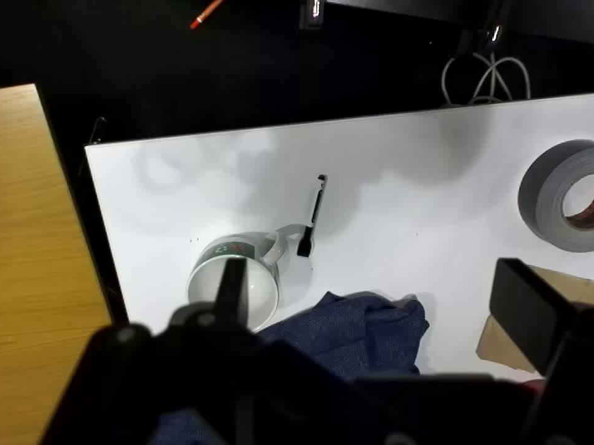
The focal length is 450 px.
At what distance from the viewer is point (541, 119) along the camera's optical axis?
2.000ft

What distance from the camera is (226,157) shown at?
23.64 inches

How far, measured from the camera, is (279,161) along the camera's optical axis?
60.6cm

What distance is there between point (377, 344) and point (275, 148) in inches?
12.87

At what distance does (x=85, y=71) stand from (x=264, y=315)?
0.989 m

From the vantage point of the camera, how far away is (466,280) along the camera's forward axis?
0.689m

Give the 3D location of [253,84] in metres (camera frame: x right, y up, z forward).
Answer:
(-0.120, 0.385, 1.263)

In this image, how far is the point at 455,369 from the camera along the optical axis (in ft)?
2.442

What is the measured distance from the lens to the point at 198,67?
4.071 ft

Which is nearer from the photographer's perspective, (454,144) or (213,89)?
(454,144)

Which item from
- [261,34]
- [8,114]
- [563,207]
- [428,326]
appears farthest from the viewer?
[261,34]

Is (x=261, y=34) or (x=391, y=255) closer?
(x=391, y=255)

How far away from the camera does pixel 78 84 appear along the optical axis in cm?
123.7

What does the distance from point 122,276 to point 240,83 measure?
77.5cm

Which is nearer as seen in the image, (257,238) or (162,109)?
(257,238)

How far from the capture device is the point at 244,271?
0.146 meters

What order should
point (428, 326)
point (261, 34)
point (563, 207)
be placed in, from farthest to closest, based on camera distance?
point (261, 34)
point (428, 326)
point (563, 207)

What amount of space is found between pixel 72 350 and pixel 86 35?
0.892 m

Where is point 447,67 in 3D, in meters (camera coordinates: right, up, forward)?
(0.411, 0.428, 1.264)

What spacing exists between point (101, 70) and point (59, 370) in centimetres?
85.6

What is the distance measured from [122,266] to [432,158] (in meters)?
0.458

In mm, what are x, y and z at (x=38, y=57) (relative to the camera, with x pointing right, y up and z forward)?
(-697, 447, 1207)

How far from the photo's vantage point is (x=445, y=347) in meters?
0.729
